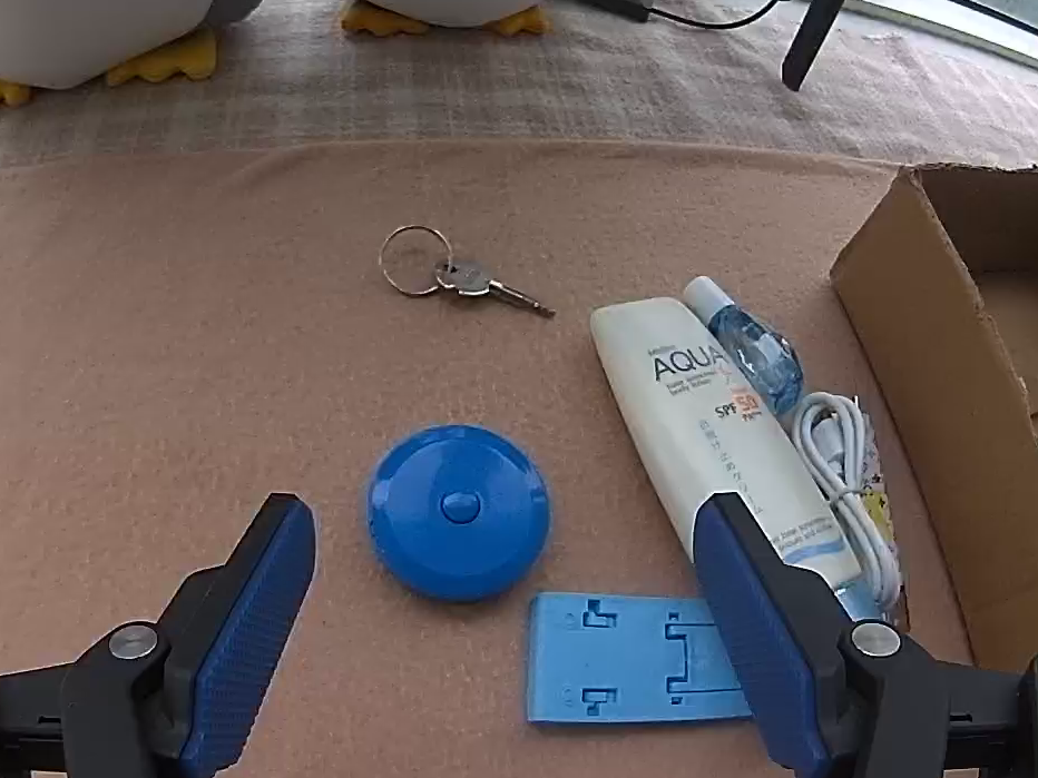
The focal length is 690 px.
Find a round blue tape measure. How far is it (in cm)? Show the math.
Pixel: (459, 505)
Opposite edges: (368, 513), (549, 513)
Size in pixels = 549 - 368 = 181 px
Physical size ≈ 4.8 cm
Distance = focal length × physical size / size in pixels = 690 × 4.8 / 181 = 18.3 cm
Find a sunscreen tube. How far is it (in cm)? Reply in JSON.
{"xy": [706, 435], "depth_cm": 18.4}
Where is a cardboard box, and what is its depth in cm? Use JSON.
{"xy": [1009, 309], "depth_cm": 26.6}
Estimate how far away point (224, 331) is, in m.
0.21
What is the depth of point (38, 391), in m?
0.18
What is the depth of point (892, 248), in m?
0.22
